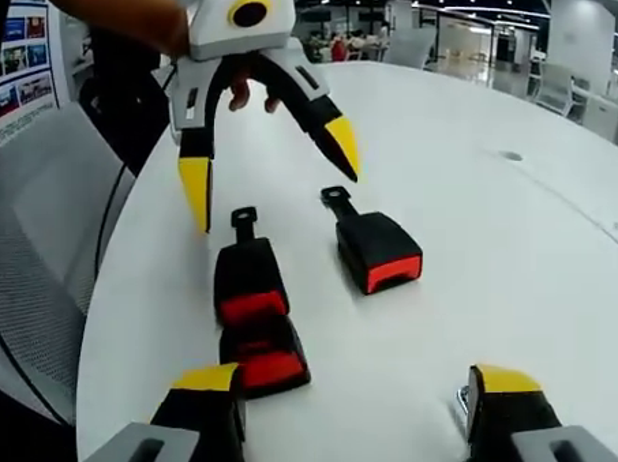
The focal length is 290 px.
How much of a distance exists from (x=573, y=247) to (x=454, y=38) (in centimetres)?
652.1

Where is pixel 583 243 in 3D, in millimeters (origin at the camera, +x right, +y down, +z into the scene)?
(311, 10, 219)

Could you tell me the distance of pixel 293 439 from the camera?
0.134m

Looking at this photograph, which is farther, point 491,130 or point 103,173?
point 491,130

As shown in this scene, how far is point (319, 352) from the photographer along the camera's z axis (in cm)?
18.1

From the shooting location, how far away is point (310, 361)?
17.6 cm

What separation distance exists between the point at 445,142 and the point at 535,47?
19.348 ft

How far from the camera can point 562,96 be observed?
5.830ft

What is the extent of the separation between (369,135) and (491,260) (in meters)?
0.341

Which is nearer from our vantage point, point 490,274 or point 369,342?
point 369,342

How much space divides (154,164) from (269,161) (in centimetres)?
27.6

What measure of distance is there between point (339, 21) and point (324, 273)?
22.869 ft

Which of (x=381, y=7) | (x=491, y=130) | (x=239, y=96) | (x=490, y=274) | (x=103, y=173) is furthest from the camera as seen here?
(x=381, y=7)

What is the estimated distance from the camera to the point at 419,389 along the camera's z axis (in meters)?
0.149

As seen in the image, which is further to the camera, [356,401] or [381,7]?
[381,7]

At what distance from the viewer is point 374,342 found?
181 millimetres

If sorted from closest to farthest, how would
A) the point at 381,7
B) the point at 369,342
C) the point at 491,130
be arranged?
the point at 369,342 < the point at 491,130 < the point at 381,7

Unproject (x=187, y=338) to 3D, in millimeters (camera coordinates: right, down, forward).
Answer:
(-96, 81, 198)

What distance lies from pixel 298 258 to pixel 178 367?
0.455 ft

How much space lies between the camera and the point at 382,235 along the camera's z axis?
8.84 inches

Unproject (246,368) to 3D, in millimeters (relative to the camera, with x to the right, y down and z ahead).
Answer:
(-38, 78, 149)

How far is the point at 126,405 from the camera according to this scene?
0.151 m

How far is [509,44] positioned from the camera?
12.559 feet
